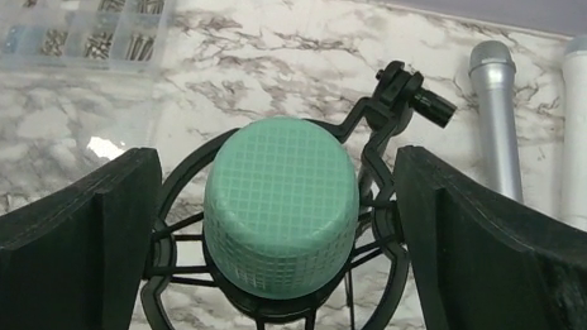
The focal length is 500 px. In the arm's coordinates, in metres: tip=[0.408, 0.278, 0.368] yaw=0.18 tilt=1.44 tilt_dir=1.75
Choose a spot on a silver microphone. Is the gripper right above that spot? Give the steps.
Silver microphone: at (491, 71)
Going straight down, the gripper lands at: (276, 159)
Gap right in the image: about 0.216 m
Gap up in the image: about 0.241 m
Image right, in the arm's axes = (cos(yaw), sin(yaw)) = (cos(0.18), sin(0.18)) = (0.984, 0.179)
Image up, in the arm's axes = (-sin(yaw), cos(yaw)) = (-0.179, 0.984)
Move = gap right * image right + gap up * image up = 0.216 * (0.984, 0.179) + 0.241 * (-0.179, 0.984) = (0.169, 0.276) m
Goal = tip + move = (0.408, 0.278) + (0.169, 0.276) = (0.577, 0.554) m
Length of the move = sqrt(0.169^2 + 0.276^2) = 0.324 m
Lined up (within 0.02 m)? 0.324 >= 0.02, so no
